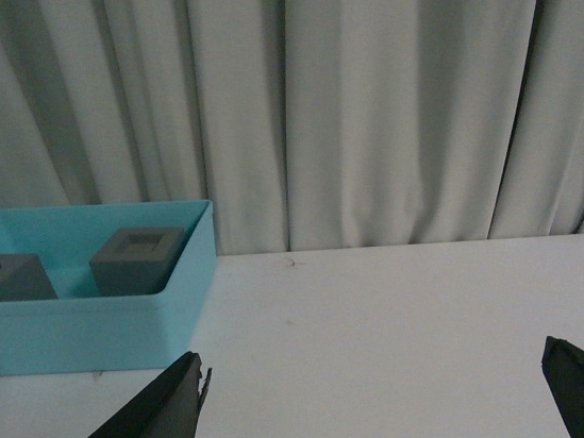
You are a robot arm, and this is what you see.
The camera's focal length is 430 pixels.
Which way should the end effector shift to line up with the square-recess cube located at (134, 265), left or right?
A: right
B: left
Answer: B
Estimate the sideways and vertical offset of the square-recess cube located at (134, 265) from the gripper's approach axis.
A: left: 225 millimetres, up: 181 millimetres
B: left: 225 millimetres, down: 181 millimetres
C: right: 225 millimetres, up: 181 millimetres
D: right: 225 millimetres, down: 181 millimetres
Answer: B
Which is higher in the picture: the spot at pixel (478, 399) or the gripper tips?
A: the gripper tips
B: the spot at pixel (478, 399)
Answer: A
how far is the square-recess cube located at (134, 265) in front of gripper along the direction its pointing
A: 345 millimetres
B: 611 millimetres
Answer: A
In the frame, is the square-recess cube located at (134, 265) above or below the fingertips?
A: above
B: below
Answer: A
